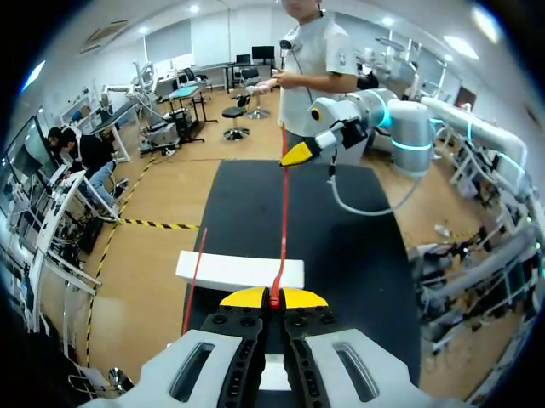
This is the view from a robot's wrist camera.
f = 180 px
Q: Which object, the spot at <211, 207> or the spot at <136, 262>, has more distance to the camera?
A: The spot at <136, 262>
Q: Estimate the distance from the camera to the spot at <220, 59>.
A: 3298 millimeters
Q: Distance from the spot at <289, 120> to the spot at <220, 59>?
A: 4556 millimeters
